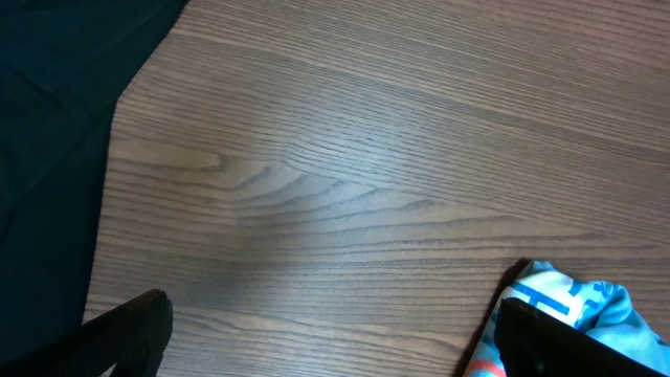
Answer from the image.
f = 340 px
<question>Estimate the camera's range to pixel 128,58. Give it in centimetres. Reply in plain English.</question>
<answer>Pixel 128,58 is at a depth of 25.2 cm.</answer>
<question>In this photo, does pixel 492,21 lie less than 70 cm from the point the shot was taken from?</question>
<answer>Yes</answer>
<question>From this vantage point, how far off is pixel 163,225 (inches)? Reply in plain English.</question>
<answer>From where the picture was taken, pixel 163,225 is about 10.4 in away.</answer>
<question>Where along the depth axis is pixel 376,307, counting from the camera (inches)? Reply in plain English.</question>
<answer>Looking through the camera, pixel 376,307 is about 11.8 in away.</answer>
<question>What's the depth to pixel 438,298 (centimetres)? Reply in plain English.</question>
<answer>Measured from the camera, pixel 438,298 is 30.9 cm away.</answer>
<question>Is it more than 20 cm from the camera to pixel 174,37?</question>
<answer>Yes</answer>
